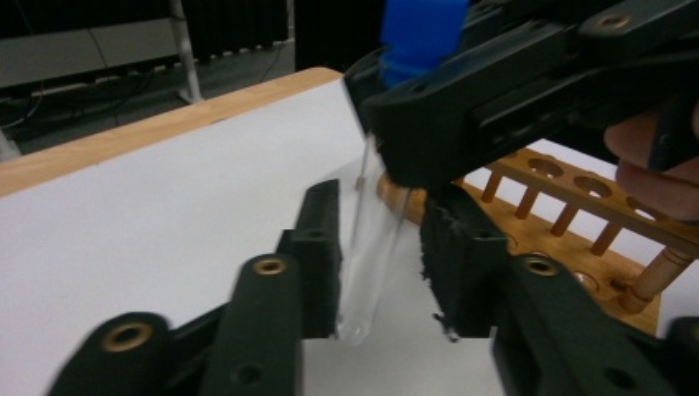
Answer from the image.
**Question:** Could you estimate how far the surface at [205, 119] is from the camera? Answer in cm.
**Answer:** The distance between the lens and the surface at [205, 119] is 46.1 cm.

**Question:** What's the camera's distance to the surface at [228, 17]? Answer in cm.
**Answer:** The camera is separated from the surface at [228, 17] by 211.1 cm.

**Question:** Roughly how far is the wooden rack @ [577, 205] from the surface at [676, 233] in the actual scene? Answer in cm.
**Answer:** The real-world distance between the wooden rack @ [577, 205] and the surface at [676, 233] is approximately 4.8 cm.

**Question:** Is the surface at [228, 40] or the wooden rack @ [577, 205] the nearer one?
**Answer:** Between the surface at [228, 40] and the wooden rack @ [577, 205], the one more in the foreground is the wooden rack @ [577, 205].

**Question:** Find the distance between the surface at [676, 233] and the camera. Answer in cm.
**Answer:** Along the camera's viewing axis, the surface at [676, 233] is 19.4 cm out.

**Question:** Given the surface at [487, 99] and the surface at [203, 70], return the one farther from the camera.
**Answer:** Between the surface at [487, 99] and the surface at [203, 70], the one lying at greater depth is the surface at [203, 70].

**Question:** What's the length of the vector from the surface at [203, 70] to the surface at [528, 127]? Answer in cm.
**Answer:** The surface at [203, 70] and the surface at [528, 127] sit about 227.9 cm from each other.

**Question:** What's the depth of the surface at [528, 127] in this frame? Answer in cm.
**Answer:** The picture puts the surface at [528, 127] at a depth of 7.6 cm.

